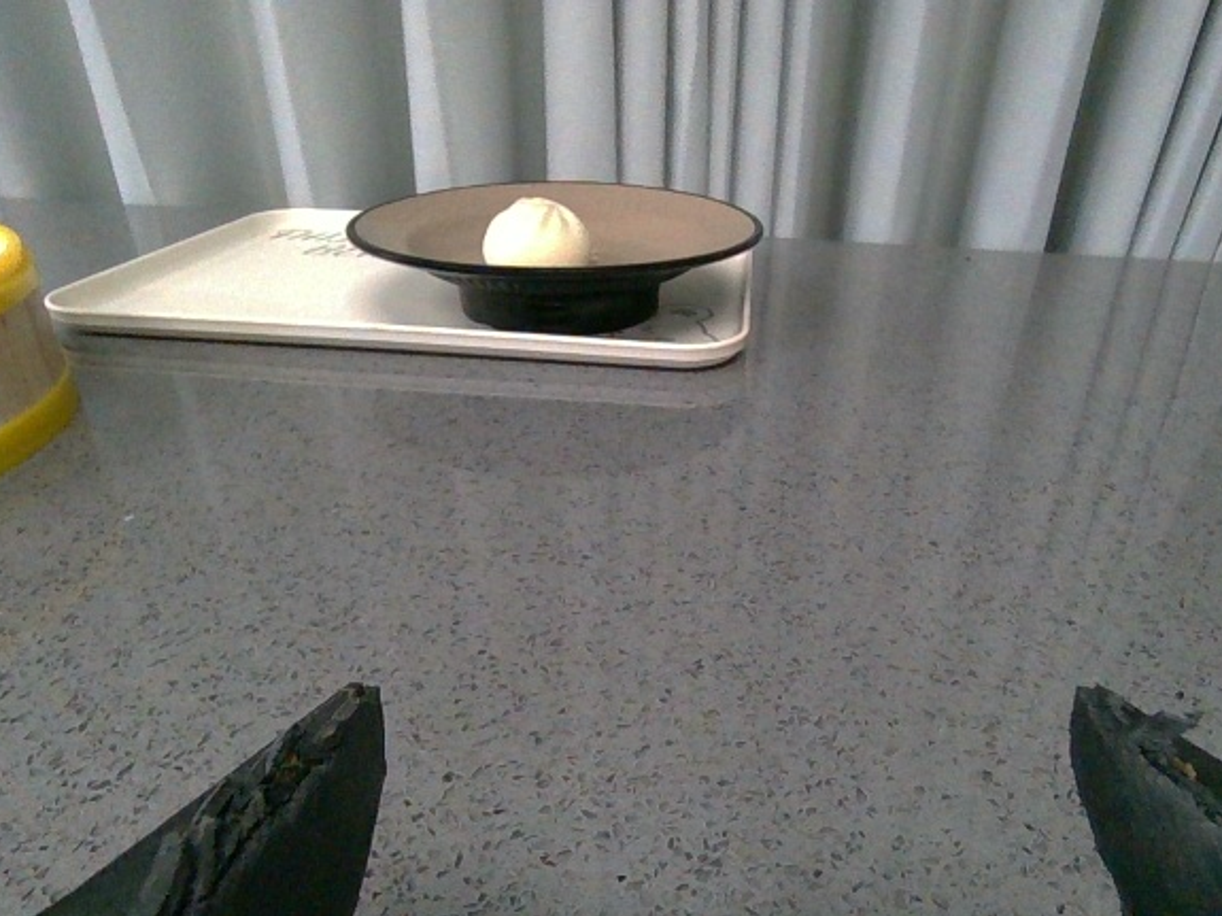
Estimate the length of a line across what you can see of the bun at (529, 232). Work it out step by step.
Real size ≈ 5.4 cm
Edge pixels: (485, 232), (589, 232)
Apparent size = 589 - 485 = 104 px
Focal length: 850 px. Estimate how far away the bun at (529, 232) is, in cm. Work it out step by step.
Depth = focal length * real size / apparent size = 850 * 5.4 / 104 = 44.1 cm
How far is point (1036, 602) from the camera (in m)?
0.25
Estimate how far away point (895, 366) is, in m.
0.42
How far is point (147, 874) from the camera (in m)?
0.07
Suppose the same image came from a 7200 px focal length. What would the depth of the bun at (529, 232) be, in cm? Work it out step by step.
Depth = focal length * real size / apparent size = 7200 * 5.4 / 104 = 373.8 cm
